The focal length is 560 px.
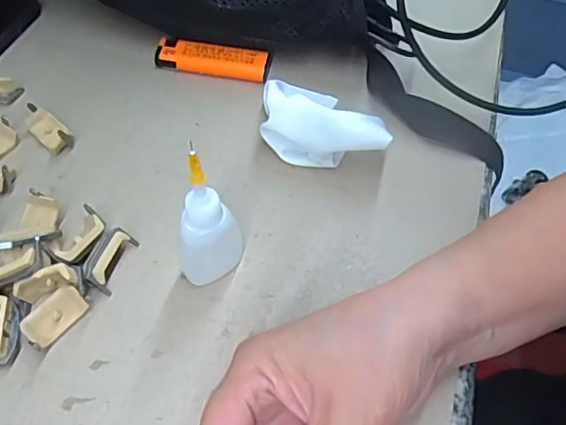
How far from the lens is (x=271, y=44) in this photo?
1.287 feet

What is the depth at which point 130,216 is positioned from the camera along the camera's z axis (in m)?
0.33

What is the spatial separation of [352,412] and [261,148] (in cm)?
20.0

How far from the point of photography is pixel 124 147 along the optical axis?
36.4cm

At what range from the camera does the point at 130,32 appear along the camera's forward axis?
423mm

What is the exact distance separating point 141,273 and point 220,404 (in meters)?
0.12

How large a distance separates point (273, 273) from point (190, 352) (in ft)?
0.20

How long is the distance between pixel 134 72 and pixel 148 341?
0.680 ft

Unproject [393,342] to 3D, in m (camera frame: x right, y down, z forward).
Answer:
(0.043, 0.051, 0.216)

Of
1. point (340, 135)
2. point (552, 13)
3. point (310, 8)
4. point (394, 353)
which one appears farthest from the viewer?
point (552, 13)

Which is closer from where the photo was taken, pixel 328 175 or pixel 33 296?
pixel 33 296

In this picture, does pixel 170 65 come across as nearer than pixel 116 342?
No

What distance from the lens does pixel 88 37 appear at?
1.404 ft

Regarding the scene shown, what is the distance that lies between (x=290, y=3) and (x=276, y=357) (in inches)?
9.65

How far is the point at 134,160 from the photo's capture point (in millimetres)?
358

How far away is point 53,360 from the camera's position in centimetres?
27.9

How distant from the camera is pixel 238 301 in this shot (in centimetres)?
29.9

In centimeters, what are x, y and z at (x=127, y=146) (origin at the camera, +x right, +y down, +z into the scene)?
(-10.2, -4.3, 36.4)

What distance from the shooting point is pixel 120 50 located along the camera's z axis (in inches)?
16.42

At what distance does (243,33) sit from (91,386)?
24.8 cm

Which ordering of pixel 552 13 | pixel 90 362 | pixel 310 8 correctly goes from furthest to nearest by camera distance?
pixel 552 13 → pixel 310 8 → pixel 90 362

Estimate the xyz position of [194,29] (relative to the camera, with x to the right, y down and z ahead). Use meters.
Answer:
(-0.062, -0.129, 0.392)

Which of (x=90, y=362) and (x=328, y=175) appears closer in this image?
(x=90, y=362)
